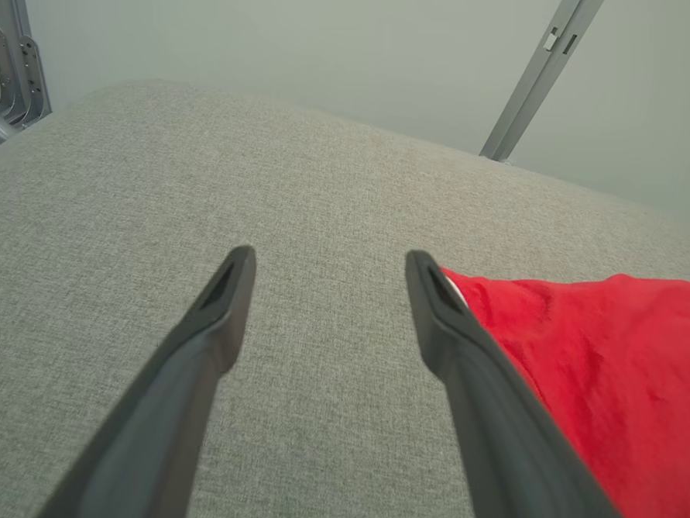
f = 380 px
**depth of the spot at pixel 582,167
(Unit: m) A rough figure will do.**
The depth is 0.80 metres.

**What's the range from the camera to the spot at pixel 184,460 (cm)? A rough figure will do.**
About 6 centimetres from the camera.

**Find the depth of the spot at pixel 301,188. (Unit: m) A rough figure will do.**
Close to 0.31 metres.

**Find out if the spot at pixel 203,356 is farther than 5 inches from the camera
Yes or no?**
no

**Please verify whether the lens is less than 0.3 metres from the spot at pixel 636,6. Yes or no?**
no

